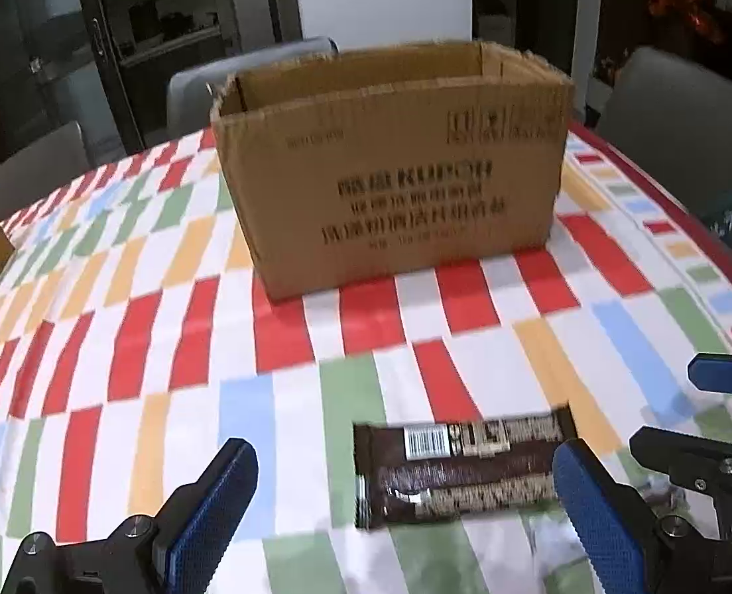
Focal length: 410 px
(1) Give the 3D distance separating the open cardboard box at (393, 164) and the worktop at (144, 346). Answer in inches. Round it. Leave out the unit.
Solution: 9
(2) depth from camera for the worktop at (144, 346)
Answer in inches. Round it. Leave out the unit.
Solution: 12
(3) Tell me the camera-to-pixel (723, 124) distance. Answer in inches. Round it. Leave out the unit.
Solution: 19
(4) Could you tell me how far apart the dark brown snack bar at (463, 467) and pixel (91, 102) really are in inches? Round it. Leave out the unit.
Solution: 73
